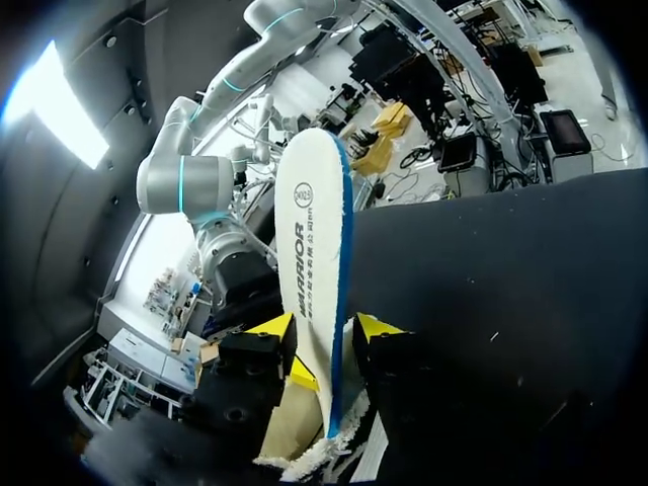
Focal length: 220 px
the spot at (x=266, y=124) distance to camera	123 cm
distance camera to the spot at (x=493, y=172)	77 cm
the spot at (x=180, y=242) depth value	386 cm
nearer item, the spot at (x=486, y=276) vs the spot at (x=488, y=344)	the spot at (x=488, y=344)
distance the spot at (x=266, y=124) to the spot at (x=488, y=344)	148 cm
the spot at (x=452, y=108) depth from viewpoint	156 cm
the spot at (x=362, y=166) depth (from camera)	213 cm
